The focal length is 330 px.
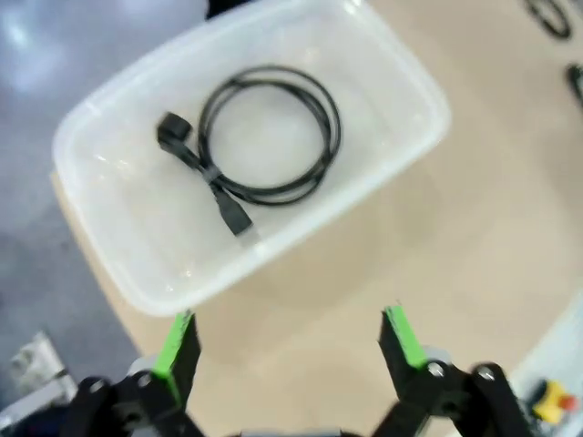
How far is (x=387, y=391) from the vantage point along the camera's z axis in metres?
0.356

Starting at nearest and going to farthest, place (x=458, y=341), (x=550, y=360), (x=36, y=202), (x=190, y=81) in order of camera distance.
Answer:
1. (x=190, y=81)
2. (x=458, y=341)
3. (x=550, y=360)
4. (x=36, y=202)

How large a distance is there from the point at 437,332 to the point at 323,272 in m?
0.167

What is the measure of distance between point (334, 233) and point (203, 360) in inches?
8.21

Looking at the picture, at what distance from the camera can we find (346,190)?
262 mm

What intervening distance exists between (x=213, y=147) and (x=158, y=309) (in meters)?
0.195

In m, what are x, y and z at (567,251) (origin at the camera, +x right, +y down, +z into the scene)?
(0.448, 0.045, 0.398)

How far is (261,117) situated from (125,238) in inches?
7.88

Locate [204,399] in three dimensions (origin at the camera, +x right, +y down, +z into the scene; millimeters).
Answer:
(-101, 204, 339)

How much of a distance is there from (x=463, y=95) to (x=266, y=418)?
50.2 cm

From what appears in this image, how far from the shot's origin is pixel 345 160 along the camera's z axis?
371 millimetres

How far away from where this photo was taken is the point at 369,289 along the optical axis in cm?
36.7

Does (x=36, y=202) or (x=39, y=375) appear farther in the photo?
(x=36, y=202)

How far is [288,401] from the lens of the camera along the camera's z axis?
346 millimetres

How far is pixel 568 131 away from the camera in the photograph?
423 millimetres

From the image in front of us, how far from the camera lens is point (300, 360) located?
35.3 centimetres

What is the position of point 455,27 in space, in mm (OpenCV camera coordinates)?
(266, -318, 420)

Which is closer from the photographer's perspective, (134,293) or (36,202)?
(134,293)

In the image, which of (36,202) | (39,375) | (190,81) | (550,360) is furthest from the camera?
(36,202)

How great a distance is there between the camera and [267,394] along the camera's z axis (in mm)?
346

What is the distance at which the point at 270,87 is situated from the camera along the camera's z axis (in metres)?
0.367

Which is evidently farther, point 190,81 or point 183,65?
point 190,81

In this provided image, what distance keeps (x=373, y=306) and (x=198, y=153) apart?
264 millimetres
